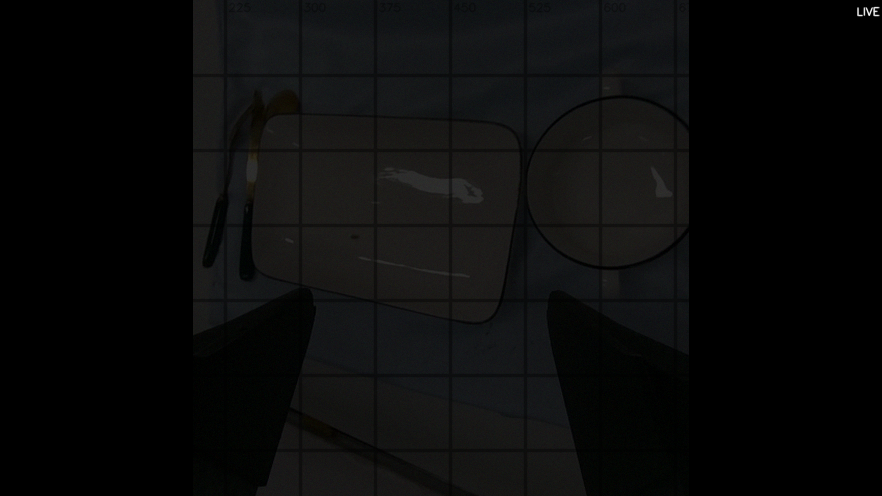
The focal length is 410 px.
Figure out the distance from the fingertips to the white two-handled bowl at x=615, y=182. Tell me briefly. 19.2 cm away.
